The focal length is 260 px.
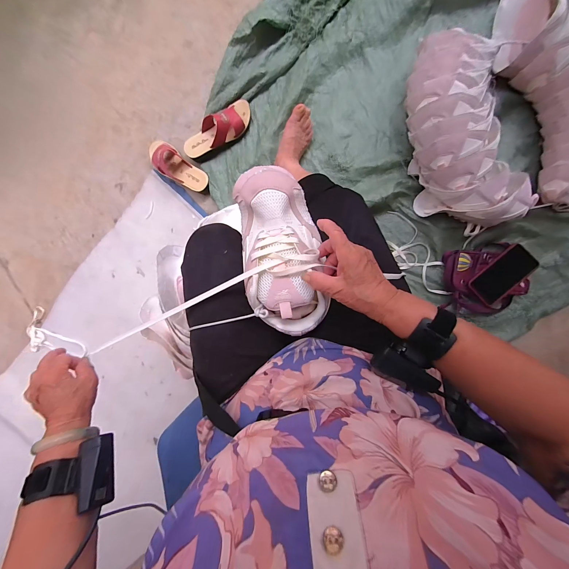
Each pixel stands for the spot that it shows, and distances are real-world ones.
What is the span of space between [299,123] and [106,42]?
759 millimetres

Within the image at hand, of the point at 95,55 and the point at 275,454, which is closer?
the point at 275,454

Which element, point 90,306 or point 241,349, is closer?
point 241,349

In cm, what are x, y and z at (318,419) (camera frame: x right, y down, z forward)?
(3.3, 12.8, 24.3)

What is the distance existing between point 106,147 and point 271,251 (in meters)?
0.832

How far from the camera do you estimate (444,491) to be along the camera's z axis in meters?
0.163

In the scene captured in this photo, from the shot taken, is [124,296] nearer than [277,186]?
No

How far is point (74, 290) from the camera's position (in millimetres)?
864

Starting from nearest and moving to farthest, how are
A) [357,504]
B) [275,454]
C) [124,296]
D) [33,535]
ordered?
[357,504], [275,454], [33,535], [124,296]

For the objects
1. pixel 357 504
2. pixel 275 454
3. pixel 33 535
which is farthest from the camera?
pixel 33 535

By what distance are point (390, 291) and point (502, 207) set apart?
493mm

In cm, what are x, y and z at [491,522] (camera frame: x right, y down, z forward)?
(11.9, 13.7, 14.7)

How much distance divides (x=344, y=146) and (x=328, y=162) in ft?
0.204

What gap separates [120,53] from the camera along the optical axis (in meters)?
0.834

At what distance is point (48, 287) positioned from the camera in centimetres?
87.9

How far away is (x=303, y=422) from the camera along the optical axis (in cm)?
24.1

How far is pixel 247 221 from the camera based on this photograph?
39.8cm

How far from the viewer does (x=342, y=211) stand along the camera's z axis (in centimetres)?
39.7

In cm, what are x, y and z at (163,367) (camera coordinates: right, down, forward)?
(-40.2, 27.6, 84.7)

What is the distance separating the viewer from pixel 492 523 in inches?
5.78

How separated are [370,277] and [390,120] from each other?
631mm

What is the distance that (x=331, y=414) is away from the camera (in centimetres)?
24.6

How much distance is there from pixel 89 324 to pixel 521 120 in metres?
1.383
